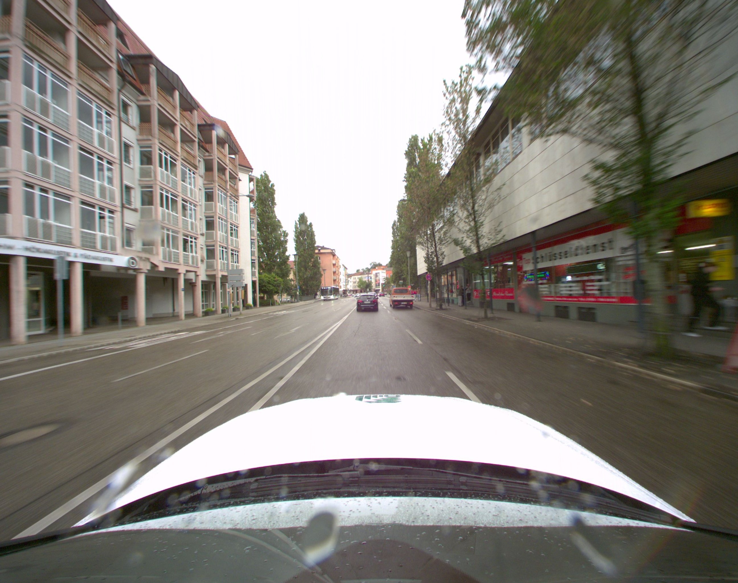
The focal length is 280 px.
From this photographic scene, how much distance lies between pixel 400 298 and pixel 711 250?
1824cm

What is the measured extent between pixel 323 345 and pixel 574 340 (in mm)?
6947

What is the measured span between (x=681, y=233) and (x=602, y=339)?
4.56m

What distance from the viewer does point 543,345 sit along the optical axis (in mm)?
7445

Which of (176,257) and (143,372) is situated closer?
(143,372)

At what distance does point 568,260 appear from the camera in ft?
38.6

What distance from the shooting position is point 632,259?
9513mm

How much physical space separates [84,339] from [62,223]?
5.82 metres

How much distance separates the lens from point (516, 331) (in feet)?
30.7

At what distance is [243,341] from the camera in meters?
10.1

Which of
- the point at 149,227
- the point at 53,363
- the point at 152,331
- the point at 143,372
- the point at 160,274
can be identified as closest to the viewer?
the point at 143,372

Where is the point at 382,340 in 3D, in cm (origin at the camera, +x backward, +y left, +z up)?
(-894, -27, -162)

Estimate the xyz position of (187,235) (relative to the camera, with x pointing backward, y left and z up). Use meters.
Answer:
(-22.22, 15.02, 4.30)

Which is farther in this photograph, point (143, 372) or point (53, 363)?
point (53, 363)

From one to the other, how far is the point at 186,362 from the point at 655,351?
34.4 feet

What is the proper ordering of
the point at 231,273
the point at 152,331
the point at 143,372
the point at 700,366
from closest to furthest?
1. the point at 700,366
2. the point at 143,372
3. the point at 152,331
4. the point at 231,273

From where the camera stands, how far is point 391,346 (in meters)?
7.87

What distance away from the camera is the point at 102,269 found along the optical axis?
16.3m

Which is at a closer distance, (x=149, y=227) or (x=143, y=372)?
(x=143, y=372)

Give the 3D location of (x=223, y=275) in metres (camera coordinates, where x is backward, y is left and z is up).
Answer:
(-27.41, 14.94, 1.43)

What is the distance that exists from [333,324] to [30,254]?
1312cm

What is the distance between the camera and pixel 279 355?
7.12 m

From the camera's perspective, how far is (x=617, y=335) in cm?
770
